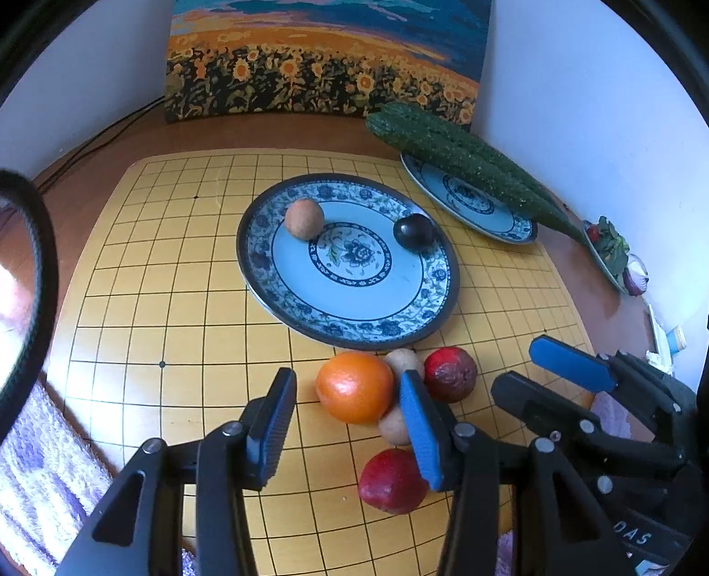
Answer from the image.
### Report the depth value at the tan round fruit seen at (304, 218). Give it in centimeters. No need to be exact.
The depth is 16 cm.

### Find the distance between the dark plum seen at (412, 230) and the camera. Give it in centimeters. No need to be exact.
Roughly 18 cm.

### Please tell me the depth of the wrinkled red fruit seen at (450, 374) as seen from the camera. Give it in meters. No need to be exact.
I'd say 0.13 m.

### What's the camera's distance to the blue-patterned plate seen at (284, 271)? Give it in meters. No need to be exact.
About 0.16 m from the camera.

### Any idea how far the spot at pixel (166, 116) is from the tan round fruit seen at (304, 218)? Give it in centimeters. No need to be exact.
Somewhere around 29 cm.

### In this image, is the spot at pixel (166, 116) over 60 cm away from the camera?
no

